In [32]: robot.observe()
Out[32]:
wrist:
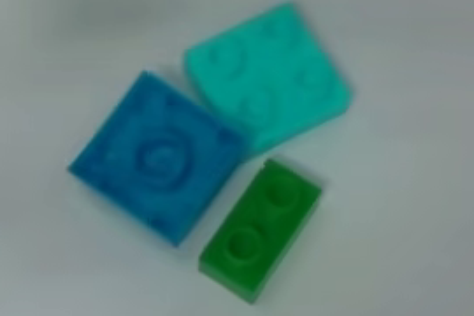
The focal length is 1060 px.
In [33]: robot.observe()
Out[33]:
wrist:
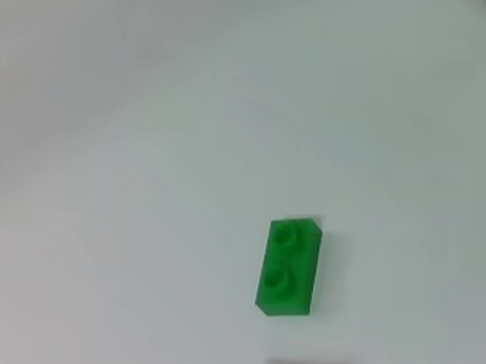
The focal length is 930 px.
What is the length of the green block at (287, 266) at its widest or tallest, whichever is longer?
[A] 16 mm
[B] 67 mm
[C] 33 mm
C
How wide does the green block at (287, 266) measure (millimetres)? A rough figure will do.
19 mm
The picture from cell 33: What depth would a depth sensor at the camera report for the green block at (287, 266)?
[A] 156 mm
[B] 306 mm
B
